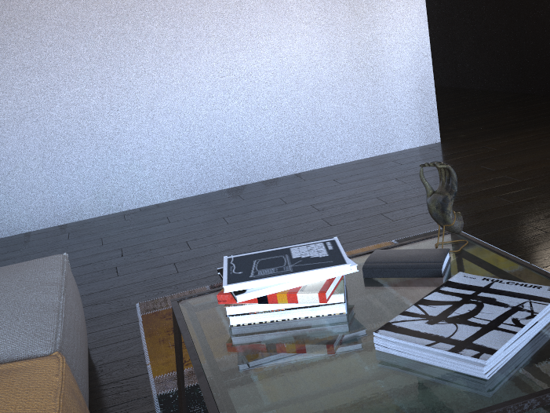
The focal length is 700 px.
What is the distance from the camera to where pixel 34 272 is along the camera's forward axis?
2.21 m

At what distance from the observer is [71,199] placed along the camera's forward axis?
4349 mm

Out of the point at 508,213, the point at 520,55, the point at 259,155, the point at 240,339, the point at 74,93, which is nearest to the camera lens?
the point at 240,339

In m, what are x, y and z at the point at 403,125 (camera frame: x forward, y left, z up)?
(4.84, -0.89, 0.56)

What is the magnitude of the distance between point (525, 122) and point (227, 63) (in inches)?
89.4

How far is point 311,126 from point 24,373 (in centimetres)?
340

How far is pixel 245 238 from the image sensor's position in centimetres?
345

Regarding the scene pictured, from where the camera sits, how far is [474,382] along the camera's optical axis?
3.64 ft

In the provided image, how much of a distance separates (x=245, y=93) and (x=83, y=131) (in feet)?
3.45

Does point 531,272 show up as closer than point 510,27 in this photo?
Yes

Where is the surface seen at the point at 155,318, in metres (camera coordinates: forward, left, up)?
(2.62, 0.45, -0.42)

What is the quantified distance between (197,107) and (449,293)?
10.8 feet

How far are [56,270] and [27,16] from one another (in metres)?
2.39

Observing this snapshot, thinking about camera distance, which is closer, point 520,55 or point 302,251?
point 302,251

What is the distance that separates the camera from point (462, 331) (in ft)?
3.97

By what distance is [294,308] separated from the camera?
1.44 m

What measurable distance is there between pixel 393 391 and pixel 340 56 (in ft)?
12.2

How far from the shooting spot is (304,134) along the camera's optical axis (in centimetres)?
466

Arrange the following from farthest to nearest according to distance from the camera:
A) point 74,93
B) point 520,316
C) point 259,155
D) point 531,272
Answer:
1. point 259,155
2. point 74,93
3. point 531,272
4. point 520,316

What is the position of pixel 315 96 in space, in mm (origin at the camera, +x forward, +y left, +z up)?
(4630, -272, 730)

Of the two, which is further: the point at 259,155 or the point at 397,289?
the point at 259,155

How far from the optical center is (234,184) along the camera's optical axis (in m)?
4.61

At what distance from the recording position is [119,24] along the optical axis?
4.21 m
